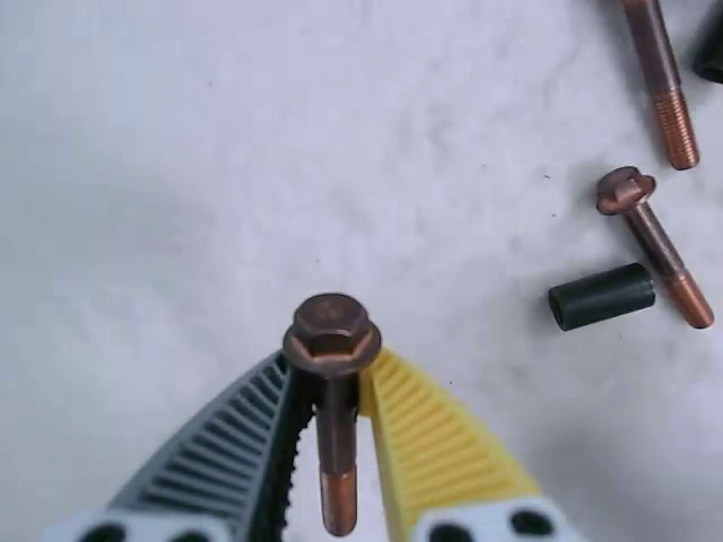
**Question:** How far from the camera would you say the loose bolt located at (655,243) is?
(A) 18.8 centimeters
(B) 28.1 centimeters
(C) 42.1 centimeters
(D) 63.0 centimeters
**Answer:** A

**Question:** What depth would a depth sensor at the camera report for the surface at (114,328)?
(A) 21.6 centimeters
(B) 79.7 centimeters
(C) 41.5 centimeters
**Answer:** A

**Question:** Looking at this photo, what's the depth of the surface at (465,183)?
(A) 19.2 centimeters
(B) 6.5 centimeters
(C) 11.2 centimeters
**Answer:** A

